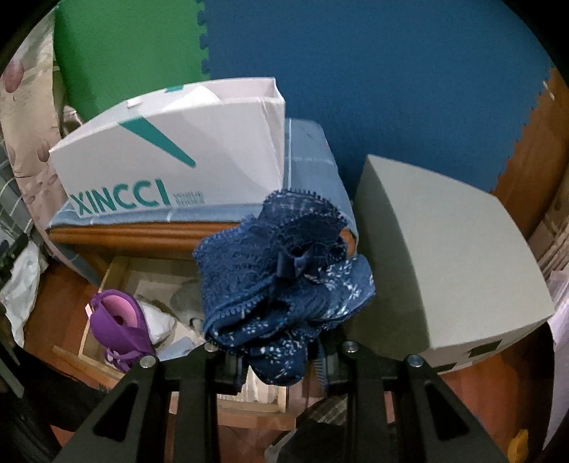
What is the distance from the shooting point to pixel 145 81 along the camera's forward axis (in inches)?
16.16

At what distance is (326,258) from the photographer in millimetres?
83

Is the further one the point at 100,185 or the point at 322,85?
the point at 322,85

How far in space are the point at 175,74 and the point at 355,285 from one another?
666 mm

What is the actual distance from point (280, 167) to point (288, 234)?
14.7 centimetres

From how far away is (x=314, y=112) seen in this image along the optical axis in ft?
1.545

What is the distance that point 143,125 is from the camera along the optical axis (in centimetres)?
14.5

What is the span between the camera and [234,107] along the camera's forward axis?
15.3cm

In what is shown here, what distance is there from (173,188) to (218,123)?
8.7 centimetres

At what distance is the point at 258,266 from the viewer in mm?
76

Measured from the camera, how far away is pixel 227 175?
200 mm

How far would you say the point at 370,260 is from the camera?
375mm

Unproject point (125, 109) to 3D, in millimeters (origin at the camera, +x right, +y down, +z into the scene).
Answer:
(-299, -262, 276)

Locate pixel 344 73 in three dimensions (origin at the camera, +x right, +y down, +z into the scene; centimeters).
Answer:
(15.1, -40.8, 38.3)

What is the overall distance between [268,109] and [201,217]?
0.124 m

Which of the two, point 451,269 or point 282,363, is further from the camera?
point 451,269

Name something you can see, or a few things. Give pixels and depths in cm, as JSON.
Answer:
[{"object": "open drawer", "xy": [107, 278], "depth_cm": 33.1}]

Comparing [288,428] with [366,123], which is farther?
[366,123]
